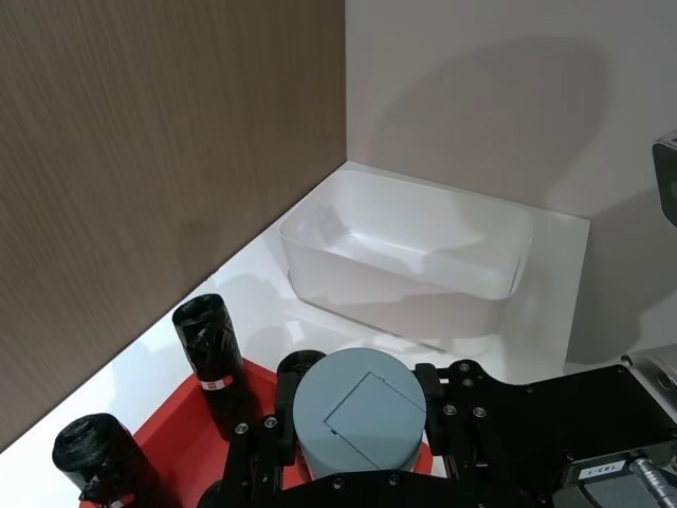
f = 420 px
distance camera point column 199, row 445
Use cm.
Approx. 42.7 centimetres.
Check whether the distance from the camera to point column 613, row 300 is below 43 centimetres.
No.
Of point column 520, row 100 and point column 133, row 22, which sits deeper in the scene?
Point column 520, row 100.
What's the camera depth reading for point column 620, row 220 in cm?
Approx. 68.9 centimetres.
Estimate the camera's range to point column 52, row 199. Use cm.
Approx. 40.0 centimetres.
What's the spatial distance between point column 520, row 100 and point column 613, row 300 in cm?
Approx. 41.4 centimetres.
